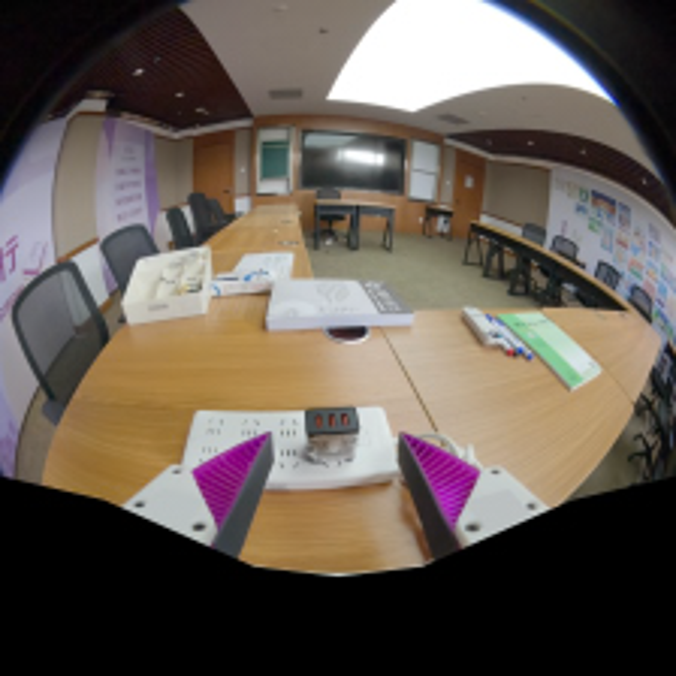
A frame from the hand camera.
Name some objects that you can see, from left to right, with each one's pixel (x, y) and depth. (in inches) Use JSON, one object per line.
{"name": "white storage box", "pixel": [176, 285], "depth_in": 20.0}
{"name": "black office chair", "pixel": [179, 230], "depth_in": 60.0}
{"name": "black office chair", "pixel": [203, 218], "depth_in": 81.1}
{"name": "white power strip", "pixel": [212, 433], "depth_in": 9.7}
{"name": "wooden door", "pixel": [212, 164], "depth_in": 161.4}
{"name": "black office chair", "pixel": [218, 212], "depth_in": 108.3}
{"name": "thick white book", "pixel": [294, 306], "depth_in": 20.0}
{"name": "black office chair", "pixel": [327, 233], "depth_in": 173.4}
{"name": "black television screen", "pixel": [336, 161], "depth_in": 178.9}
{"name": "black desk", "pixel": [351, 209], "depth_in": 138.2}
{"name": "wooden door", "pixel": [469, 167], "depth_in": 199.0}
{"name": "white power strip", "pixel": [496, 502], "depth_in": 2.6}
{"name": "black office chair", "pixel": [535, 233], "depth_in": 130.0}

